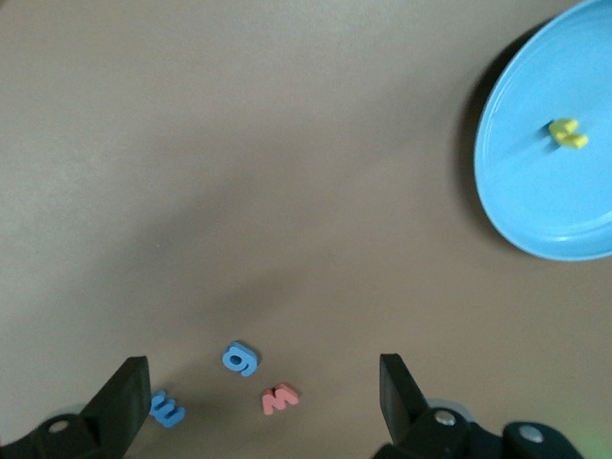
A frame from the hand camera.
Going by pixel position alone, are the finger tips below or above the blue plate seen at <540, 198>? below
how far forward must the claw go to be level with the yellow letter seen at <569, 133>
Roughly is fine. 13 cm
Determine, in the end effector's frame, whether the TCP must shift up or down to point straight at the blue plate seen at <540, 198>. up
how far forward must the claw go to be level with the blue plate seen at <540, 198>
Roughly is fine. 16 cm
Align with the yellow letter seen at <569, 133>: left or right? right
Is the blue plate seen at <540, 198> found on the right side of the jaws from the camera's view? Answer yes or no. yes
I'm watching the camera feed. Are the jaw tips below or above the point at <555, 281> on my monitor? below
